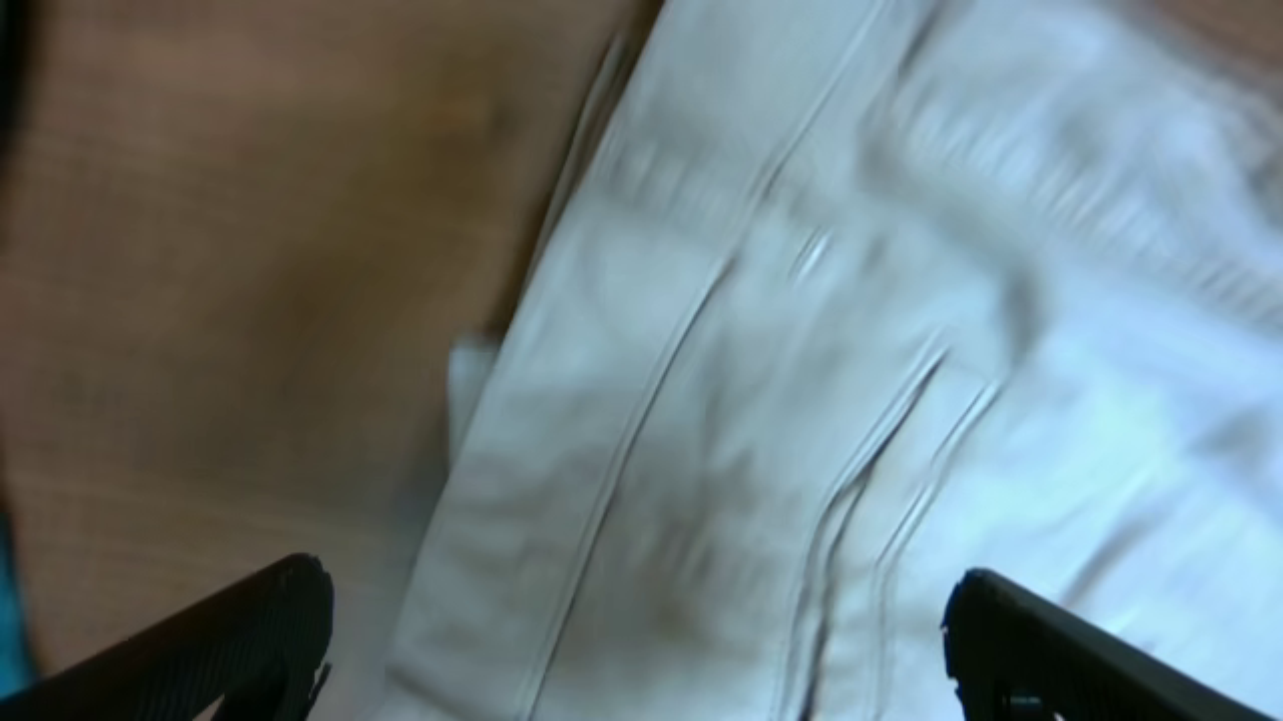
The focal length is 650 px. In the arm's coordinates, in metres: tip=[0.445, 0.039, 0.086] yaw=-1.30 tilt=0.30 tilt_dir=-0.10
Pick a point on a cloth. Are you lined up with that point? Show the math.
Cloth: pixel (889, 363)
Spot straight below the gripper: (604, 423)
Gap right in the picture ≈ 0.084 m
Gap up in the picture ≈ 0.017 m
Picture right, in the arm's axes = (cos(yaw), sin(yaw)) = (cos(-1.30), sin(-1.30)) = (0.267, -0.964)
Picture up, in the arm's axes = (-sin(yaw), cos(yaw)) = (0.964, 0.267)
Move = gap right × picture right + gap up × picture up = 0.084 × (0.267, -0.964) + 0.017 × (0.964, 0.267) = (0.039, -0.076) m
New position = tip + move = (0.445, 0.039) + (0.039, -0.076) = (0.484, -0.037) m
Distance to move = √(0.039² + (-0.076)²) = 0.085 m
Lined up (within 0.02 m)? 0.085 ≥ 0.02, so no
